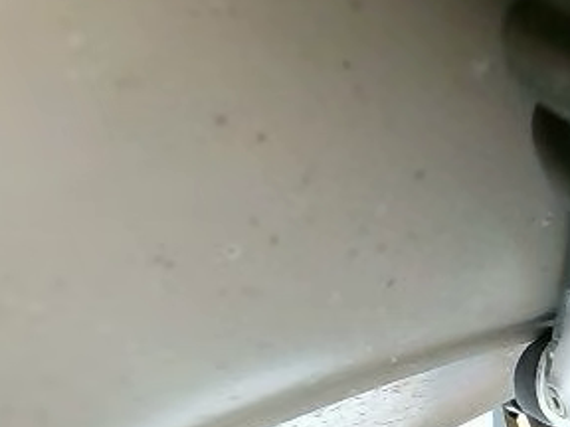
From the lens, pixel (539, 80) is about 7.3 centimeters away.
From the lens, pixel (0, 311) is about 10.9 centimeters away.
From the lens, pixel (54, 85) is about 9.8 centimeters away.
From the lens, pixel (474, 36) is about 9.7 centimeters away.
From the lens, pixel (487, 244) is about 10.2 centimeters away.
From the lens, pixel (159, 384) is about 11.9 centimeters away.
